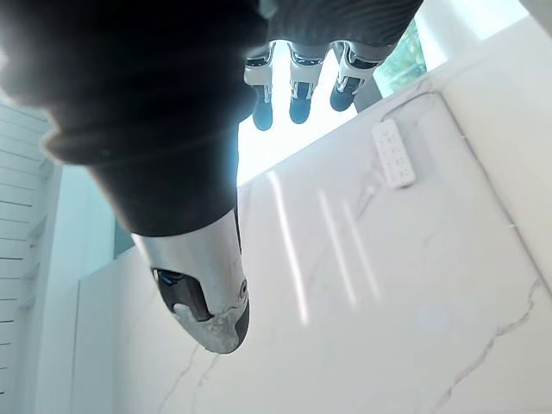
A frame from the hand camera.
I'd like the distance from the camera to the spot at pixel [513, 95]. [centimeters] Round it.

Estimated at 50 cm.

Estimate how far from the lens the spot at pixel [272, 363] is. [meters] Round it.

It's roughly 0.83 m from the lens.

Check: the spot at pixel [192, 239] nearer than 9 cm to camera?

yes

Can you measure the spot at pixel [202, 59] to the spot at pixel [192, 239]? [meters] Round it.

I get 0.04 m.

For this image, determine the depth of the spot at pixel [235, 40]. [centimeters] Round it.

6 cm.

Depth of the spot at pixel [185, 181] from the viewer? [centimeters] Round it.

The spot at pixel [185, 181] sits about 6 cm away.

